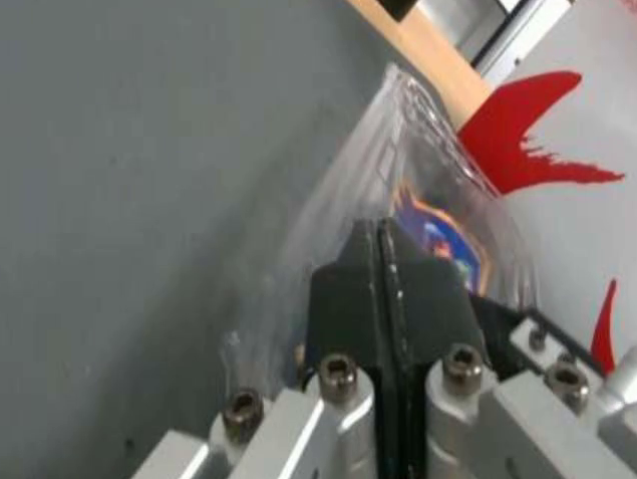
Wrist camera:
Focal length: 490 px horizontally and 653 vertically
[INFO] lens-to-point at (569,49) distance: 338 millimetres.
[INFO] est. distance the point at (569,49) to the point at (139,256): 328 millimetres.
[INFO] closer to viewer the point at (579,477) vs the point at (134,318): The point at (579,477).
[INFO] the point at (612,143) or the point at (508,397) nearer camera: The point at (508,397).
[INFO] distance the point at (508,397) to the point at (579,477): 17 millimetres.
[INFO] the point at (351,391) range from camera: 97 millimetres.
